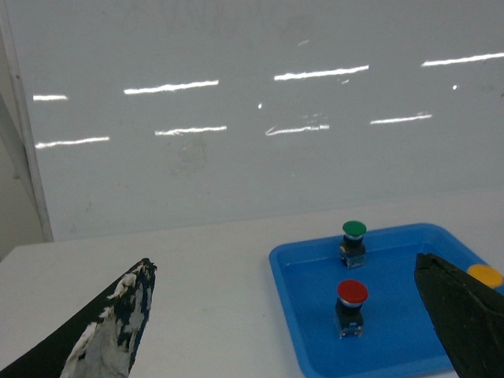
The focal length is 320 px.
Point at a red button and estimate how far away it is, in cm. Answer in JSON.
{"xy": [353, 293], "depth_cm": 39.3}
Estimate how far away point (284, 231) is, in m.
0.651
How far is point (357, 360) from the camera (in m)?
0.391
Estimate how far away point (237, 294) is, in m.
0.507
